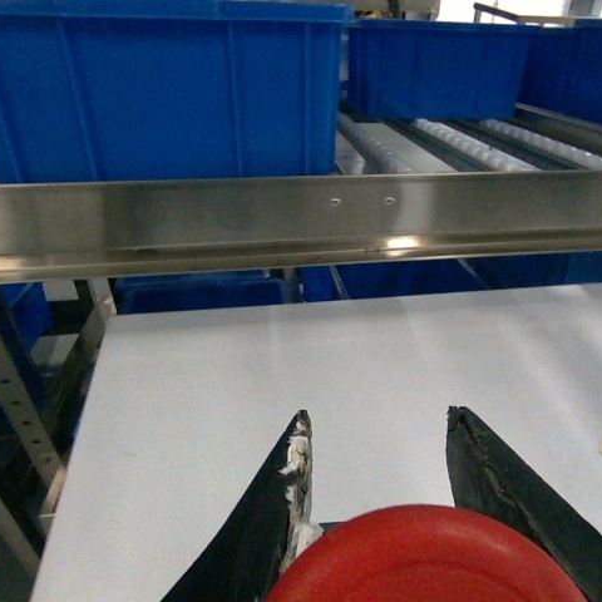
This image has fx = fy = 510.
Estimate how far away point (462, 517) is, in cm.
6.7
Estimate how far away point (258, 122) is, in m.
0.467
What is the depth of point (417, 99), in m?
0.959
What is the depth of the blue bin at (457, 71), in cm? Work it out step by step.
Physical size ≈ 33.0 cm
Edges: (350, 67), (521, 74)
Apparent size = √((521 - 350)² + (74 - 67)²) = 171 px
Depth = focal length · physical size / apparent size = 510 · 33.0 / 171 = 98.4 cm
